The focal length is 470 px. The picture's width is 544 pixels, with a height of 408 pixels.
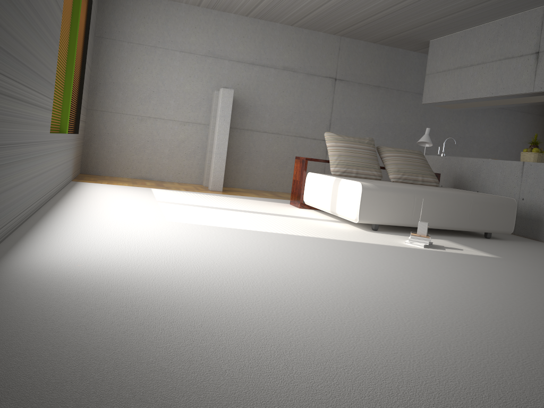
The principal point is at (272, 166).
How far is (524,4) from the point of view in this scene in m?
6.41

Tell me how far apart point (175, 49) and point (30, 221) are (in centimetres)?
531

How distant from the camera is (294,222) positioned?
5.13 metres

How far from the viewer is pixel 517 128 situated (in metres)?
10.6

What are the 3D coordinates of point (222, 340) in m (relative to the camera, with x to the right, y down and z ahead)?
(-0.19, 0.66, 1.77)

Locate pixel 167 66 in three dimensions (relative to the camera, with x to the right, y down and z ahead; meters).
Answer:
(-1.83, -1.74, 8.21)

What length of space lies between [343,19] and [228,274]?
640 centimetres

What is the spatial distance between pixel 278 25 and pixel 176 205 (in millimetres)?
4744

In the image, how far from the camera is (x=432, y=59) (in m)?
8.61

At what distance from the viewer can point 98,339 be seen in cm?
165

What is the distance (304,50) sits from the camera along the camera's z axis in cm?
896

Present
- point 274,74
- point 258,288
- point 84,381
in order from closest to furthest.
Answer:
point 84,381 < point 258,288 < point 274,74

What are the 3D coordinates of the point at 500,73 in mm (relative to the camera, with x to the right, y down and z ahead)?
(3406, -1391, 6993)

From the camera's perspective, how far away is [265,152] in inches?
349

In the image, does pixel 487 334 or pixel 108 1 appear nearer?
pixel 487 334

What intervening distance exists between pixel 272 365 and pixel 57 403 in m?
0.68

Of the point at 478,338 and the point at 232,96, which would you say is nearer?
the point at 478,338

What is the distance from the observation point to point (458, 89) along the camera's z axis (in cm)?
784

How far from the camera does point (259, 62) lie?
343 inches

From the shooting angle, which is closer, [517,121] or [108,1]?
[108,1]

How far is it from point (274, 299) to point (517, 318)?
1.31 m

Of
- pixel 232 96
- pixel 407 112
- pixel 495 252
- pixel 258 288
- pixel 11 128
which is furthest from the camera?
pixel 407 112

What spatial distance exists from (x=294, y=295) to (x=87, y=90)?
20.8ft
